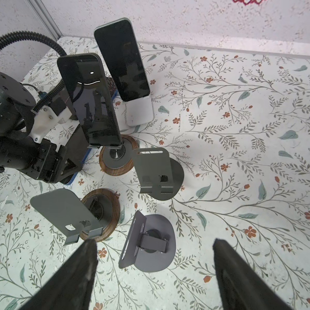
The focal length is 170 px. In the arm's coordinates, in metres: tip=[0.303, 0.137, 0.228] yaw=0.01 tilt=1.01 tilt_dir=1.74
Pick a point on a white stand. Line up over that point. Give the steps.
White stand: pixel (140, 109)
Where the gripper would land: (186, 253)
Offset right in the picture: about -0.085 m
Offset up in the picture: about 0.288 m
Picture right, in the arm's axes = (cos(yaw), sin(yaw)) = (cos(0.01), sin(0.01)) = (1.000, 0.010)
Picture up, in the arm's axes = (-sin(yaw), cos(yaw)) = (-0.010, 1.000)
Move = offset right * picture right + offset up * picture up = -0.085 * (1.000, 0.010) + 0.288 * (-0.010, 1.000) = (-0.088, 0.287) m
Target = tip + move = (0.303, 0.137) + (-0.088, 0.287) = (0.215, 0.424) m
Distance to move = sqrt((-0.088)^2 + 0.287^2) = 0.300 m
Lined up before the move (within 0.02 m)? 0.300 >= 0.02, so no
